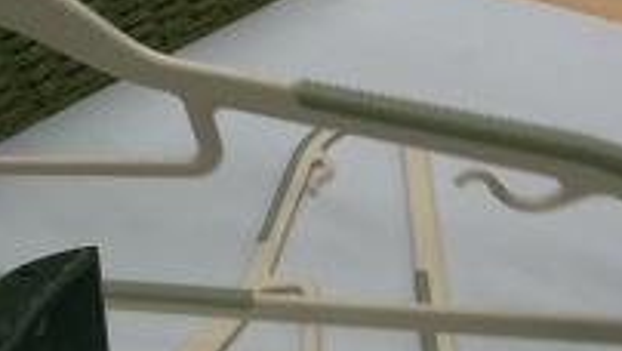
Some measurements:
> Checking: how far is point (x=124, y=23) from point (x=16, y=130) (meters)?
0.099
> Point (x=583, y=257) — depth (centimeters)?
29.1
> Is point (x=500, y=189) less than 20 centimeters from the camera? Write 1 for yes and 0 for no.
0
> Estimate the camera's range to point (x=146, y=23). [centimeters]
46.4
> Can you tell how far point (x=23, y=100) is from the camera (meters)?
0.424
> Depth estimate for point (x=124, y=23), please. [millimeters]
453
